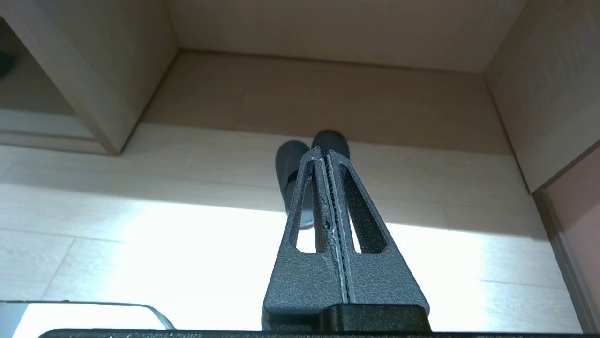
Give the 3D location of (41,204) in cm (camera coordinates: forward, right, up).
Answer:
(78.6, -68.2, -9.4)

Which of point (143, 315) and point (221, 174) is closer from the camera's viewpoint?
point (143, 315)

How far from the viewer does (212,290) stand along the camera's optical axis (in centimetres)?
67.5

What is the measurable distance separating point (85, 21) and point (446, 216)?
100.0 cm

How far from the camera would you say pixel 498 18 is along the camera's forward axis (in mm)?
946

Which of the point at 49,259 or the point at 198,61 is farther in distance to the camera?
the point at 198,61

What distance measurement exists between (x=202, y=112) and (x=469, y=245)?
0.862 meters

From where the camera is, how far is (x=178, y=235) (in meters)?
0.747

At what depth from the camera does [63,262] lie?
70.3 centimetres

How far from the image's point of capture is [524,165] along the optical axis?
85.5cm

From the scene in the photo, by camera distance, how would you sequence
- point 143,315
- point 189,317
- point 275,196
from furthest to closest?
point 275,196, point 189,317, point 143,315

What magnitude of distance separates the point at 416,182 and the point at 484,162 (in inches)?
9.06

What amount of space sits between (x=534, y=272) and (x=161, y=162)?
1008 mm

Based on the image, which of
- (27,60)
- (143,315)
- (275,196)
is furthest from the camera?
(27,60)

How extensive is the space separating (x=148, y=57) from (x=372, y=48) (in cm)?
75.7

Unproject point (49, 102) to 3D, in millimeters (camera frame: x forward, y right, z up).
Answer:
(895, -751, 198)

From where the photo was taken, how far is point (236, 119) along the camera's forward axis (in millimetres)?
964

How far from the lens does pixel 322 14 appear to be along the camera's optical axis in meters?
1.003

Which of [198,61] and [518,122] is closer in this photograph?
[518,122]

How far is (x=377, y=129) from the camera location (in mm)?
951

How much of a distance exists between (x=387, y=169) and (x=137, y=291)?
2.297ft

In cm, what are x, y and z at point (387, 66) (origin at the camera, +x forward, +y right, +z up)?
(112.7, 32.4, 38.3)

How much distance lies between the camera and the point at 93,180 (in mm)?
830
